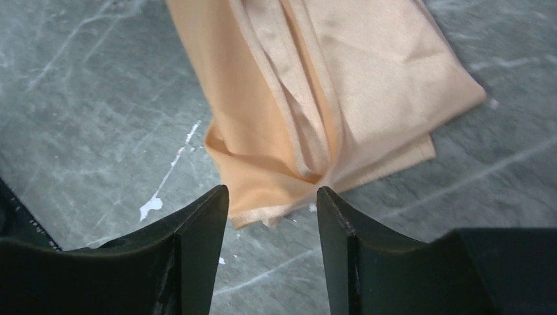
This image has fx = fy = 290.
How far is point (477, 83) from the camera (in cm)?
16.5
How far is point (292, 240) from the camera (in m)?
0.218
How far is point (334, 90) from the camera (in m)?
0.190
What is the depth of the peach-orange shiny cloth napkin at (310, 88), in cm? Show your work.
Actual span ~ 16.2 cm
Opposite edges: (213, 114), (452, 51)
Span in pixels = sqrt((452 - 213)**2 + (114 - 51)**2) = 247 px
Distance = focal length * actual span / span in pixels = 290 * 16.2 / 247 = 19.0 cm
